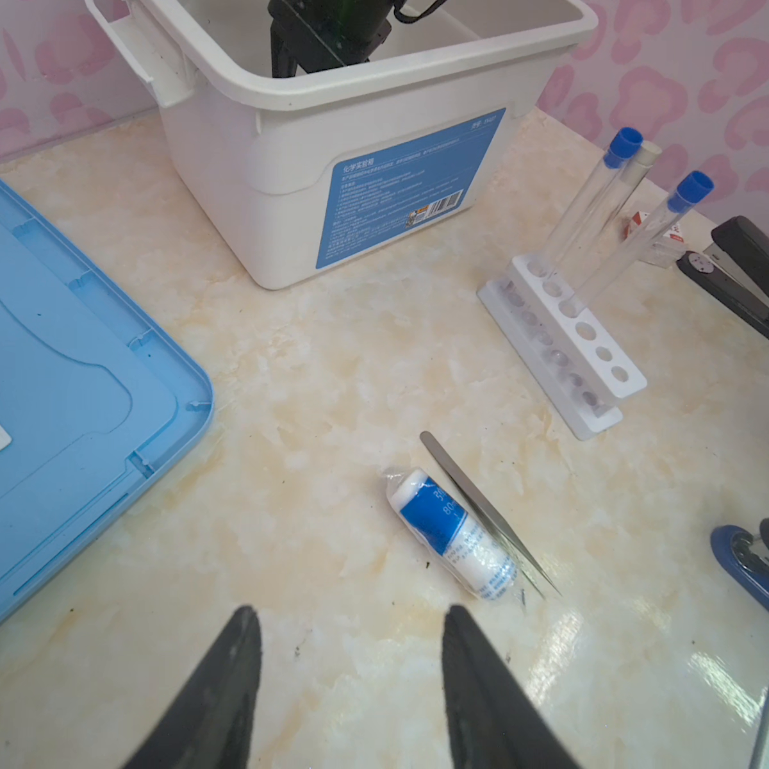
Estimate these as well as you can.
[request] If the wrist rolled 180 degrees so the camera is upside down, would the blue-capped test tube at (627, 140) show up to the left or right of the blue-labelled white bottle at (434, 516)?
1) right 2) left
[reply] 2
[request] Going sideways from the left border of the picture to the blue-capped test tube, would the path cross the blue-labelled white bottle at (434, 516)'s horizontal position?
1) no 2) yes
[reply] 2
